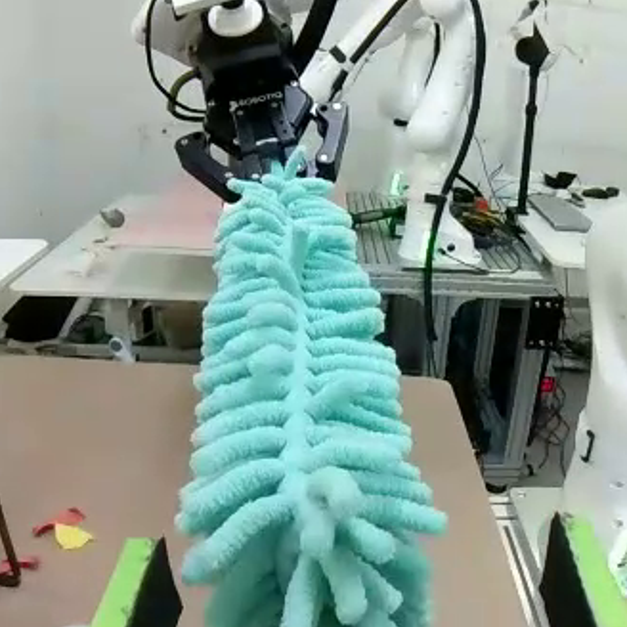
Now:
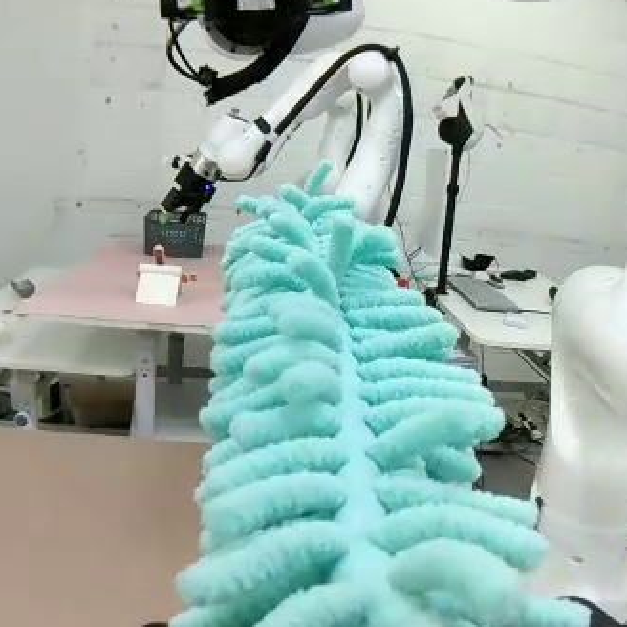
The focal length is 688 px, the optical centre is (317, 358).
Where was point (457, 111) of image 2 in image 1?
[533, 32]
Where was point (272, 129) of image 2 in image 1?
[347, 58]
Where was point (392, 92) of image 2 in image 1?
[464, 18]
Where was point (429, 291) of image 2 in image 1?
[509, 210]
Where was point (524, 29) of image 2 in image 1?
out of view
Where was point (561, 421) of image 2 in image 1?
[604, 355]
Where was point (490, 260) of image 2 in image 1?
[572, 178]
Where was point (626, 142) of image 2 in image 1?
out of view
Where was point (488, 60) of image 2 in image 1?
out of view
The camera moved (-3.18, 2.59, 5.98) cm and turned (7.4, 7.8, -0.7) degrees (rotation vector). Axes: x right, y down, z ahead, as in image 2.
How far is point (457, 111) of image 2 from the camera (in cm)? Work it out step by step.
In image 1: (533, 32)
Lens distortion: too large to triangulate
Depth ~ 189.7 cm
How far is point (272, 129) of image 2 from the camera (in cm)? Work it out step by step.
In image 1: (347, 58)
Lens distortion: too large to triangulate
Depth ~ 157.3 cm
